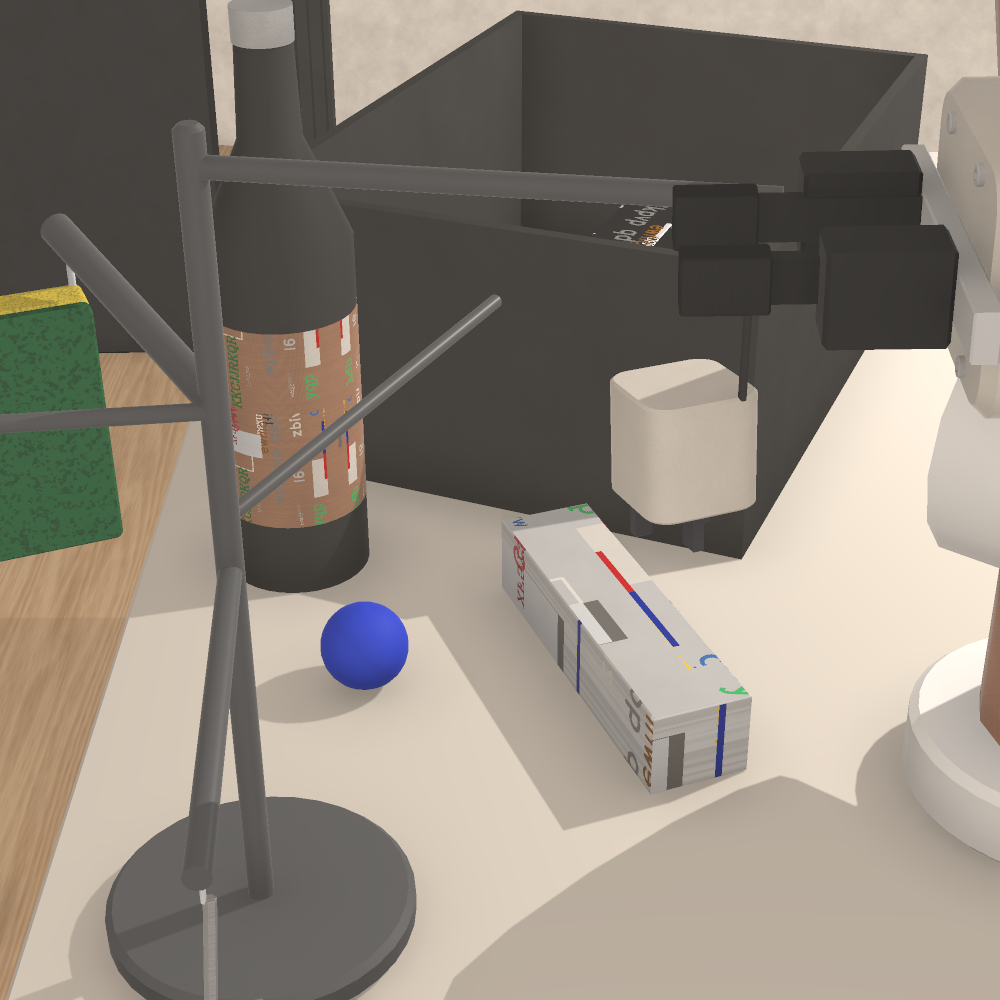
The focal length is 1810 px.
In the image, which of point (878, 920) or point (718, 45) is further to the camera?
point (718, 45)

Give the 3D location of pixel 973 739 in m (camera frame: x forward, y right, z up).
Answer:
(0.787, 0.206, -0.104)

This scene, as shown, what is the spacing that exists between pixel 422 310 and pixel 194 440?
0.20 meters

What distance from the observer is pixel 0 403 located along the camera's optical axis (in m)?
0.67

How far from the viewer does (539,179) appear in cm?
55.3

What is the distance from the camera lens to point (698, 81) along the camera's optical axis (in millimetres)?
1280

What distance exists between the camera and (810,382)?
1.06 metres

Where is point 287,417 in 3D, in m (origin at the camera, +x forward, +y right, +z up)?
(0.904, -0.106, 0.041)

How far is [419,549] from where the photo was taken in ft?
3.26

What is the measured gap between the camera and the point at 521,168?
1.37 m

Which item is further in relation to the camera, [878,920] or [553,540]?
[553,540]

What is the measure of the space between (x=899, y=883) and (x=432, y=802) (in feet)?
0.67

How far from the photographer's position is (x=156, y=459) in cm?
284.2

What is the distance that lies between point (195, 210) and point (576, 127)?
2.582ft

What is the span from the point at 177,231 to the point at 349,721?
7.629 ft

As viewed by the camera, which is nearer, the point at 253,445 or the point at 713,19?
the point at 253,445

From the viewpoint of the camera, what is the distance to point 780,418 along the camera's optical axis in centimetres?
100.4
